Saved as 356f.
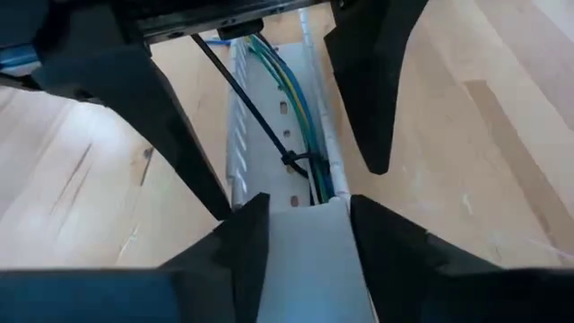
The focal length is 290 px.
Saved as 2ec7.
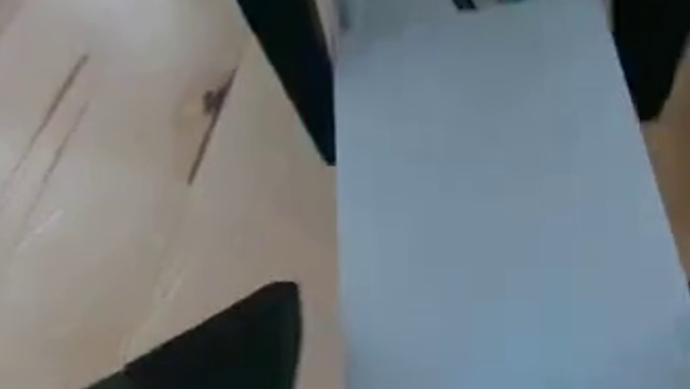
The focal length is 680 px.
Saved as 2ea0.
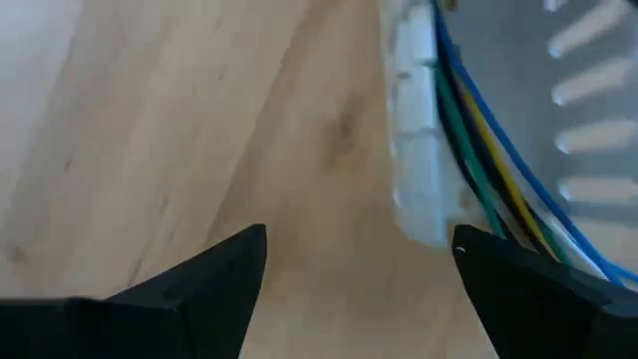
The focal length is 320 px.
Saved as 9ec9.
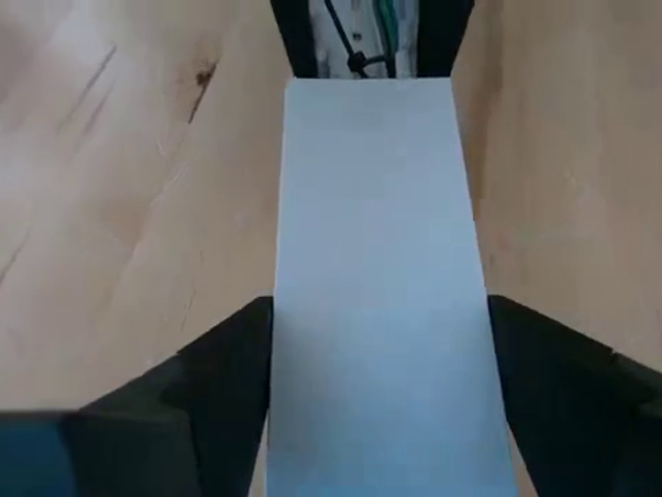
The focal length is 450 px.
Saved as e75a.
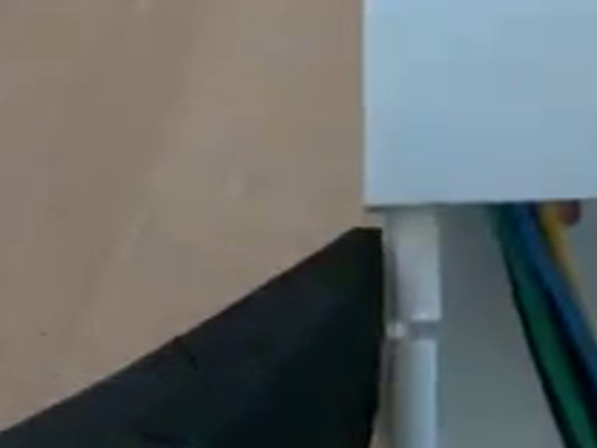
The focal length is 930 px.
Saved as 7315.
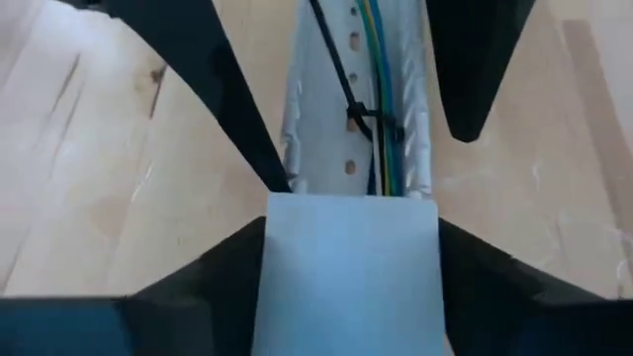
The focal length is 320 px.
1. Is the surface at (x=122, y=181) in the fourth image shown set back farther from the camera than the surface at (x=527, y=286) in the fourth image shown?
Yes
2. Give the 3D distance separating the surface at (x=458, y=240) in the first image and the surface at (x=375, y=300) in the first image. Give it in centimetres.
7.2
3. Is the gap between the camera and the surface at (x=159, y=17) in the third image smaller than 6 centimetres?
No
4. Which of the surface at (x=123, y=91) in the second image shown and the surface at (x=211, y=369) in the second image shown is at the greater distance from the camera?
surface at (x=123, y=91) in the second image shown
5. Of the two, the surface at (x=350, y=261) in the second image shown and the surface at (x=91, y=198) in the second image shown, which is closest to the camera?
surface at (x=350, y=261) in the second image shown
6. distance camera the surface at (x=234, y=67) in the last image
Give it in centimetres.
7.7
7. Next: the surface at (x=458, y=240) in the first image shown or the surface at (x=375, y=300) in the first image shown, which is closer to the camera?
surface at (x=375, y=300) in the first image shown
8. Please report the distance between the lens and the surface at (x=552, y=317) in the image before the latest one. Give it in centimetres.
12.2
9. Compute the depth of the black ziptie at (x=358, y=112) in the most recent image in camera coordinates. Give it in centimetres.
15.8
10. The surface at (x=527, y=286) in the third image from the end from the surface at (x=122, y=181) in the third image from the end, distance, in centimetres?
17.0
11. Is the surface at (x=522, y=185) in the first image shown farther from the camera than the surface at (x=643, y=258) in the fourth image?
No
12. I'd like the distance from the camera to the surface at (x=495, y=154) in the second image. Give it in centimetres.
10.0
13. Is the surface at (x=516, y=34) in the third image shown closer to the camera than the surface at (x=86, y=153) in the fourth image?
Yes
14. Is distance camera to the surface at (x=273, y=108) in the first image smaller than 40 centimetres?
Yes
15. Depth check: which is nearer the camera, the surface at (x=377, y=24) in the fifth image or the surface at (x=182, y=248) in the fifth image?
surface at (x=377, y=24) in the fifth image
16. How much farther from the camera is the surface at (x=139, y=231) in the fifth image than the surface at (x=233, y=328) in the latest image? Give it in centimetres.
8.1
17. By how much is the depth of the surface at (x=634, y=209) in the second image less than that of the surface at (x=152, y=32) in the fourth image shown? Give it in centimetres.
14.6
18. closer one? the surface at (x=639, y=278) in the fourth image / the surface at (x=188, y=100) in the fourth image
surface at (x=639, y=278) in the fourth image
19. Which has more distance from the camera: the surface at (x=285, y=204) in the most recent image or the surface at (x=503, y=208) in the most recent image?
surface at (x=503, y=208) in the most recent image
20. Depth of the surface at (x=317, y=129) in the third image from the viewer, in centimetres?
11.1
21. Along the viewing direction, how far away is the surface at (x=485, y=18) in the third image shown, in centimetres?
10.6
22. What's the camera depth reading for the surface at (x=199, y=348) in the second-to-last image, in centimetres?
8.1
